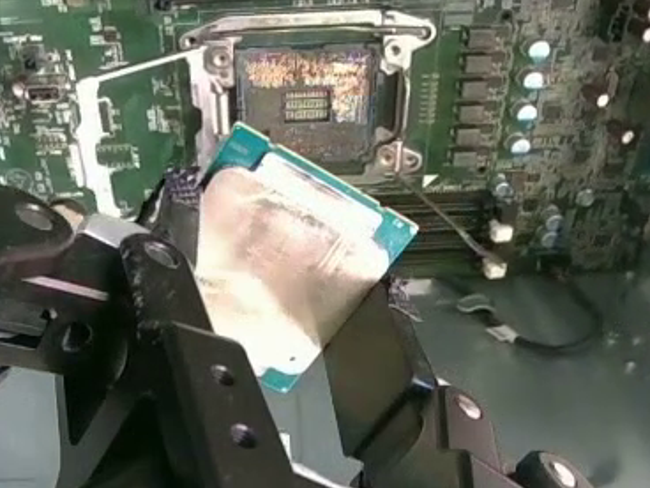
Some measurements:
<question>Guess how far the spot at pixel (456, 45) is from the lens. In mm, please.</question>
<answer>Approximately 301 millimeters.</answer>
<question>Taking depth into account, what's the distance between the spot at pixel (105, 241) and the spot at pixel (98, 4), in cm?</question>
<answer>Best guess: 19.6 centimeters.</answer>
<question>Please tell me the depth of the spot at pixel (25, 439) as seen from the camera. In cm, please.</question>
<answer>25.6 centimeters or so.</answer>
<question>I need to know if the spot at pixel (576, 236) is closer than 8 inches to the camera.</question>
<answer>No.</answer>
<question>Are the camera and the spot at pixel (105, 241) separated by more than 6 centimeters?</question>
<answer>Yes.</answer>
